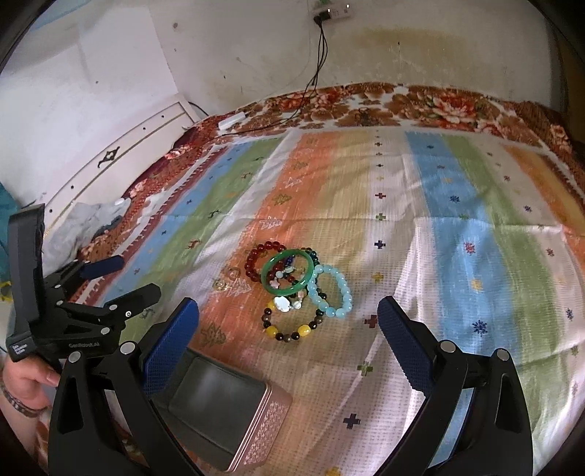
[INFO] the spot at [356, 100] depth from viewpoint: 75.4 cm.
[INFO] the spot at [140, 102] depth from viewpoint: 84.0 cm.
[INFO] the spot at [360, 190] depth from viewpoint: 39.7 cm.
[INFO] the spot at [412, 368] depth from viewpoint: 6.9 cm.
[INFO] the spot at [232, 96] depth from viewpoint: 101.8 cm.
